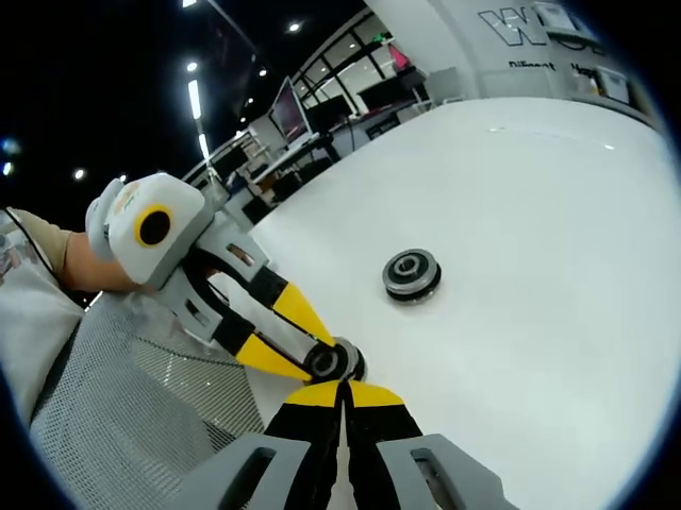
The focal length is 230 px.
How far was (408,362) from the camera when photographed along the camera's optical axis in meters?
0.127

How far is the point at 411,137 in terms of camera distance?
0.504 m

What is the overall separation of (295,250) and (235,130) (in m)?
4.936

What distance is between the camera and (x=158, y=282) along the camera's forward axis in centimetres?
10.8

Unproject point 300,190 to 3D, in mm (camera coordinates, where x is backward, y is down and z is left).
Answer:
(-611, -228, 123)

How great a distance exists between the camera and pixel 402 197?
0.281 m

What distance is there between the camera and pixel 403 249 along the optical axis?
20.6 centimetres

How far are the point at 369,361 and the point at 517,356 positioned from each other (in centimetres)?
9.6

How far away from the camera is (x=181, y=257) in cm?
12.2

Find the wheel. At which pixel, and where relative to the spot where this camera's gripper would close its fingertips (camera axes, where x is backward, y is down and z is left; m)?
[337,361], offset (-0.005, -0.005, 0.007)

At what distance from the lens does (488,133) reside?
0.316m

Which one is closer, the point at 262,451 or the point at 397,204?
the point at 262,451

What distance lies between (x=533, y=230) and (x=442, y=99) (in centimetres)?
228.5

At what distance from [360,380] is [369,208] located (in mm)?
232

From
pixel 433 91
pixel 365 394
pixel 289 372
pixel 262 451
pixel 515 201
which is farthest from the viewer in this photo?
pixel 433 91

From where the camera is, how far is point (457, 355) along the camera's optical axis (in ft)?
0.373

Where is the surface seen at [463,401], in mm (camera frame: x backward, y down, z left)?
(-92, 70, -64)

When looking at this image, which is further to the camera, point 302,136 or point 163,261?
point 302,136
